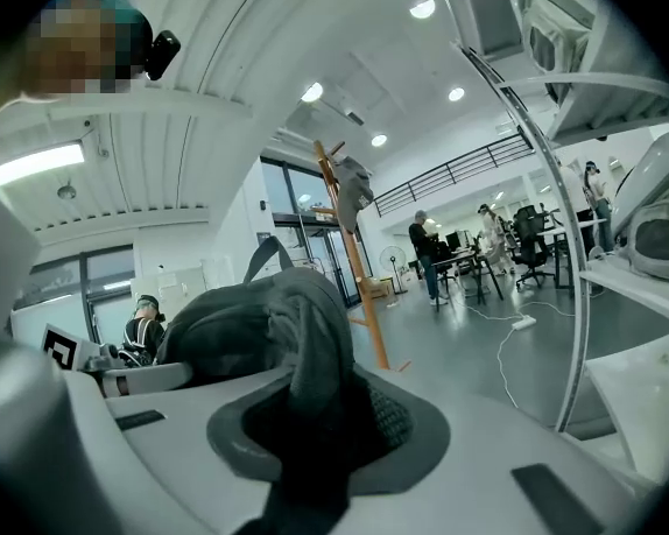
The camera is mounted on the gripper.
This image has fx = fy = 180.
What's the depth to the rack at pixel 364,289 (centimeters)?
54.5 centimeters

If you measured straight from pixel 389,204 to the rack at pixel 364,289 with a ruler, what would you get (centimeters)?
633.9 centimeters

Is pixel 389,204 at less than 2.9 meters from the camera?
no

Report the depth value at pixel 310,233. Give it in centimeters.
443.0 centimeters

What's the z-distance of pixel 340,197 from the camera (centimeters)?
50.3 centimeters

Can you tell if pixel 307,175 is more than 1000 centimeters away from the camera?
no

